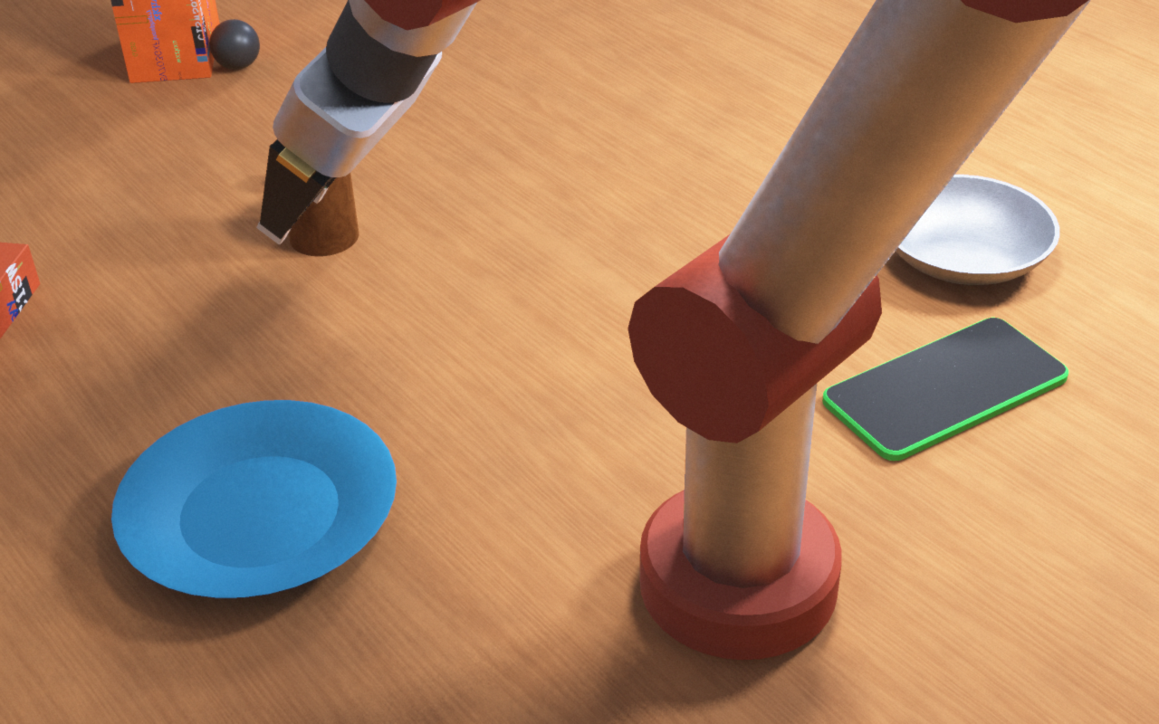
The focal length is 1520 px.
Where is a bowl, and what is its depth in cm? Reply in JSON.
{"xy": [981, 233], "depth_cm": 110.3}
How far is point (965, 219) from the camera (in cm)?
111.2
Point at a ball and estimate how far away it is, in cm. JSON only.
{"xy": [234, 44], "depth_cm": 129.7}
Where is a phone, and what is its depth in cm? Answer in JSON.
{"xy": [943, 387], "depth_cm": 96.5}
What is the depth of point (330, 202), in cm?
108.0
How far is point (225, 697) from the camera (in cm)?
79.7
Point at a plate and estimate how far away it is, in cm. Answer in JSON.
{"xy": [253, 499], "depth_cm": 90.6}
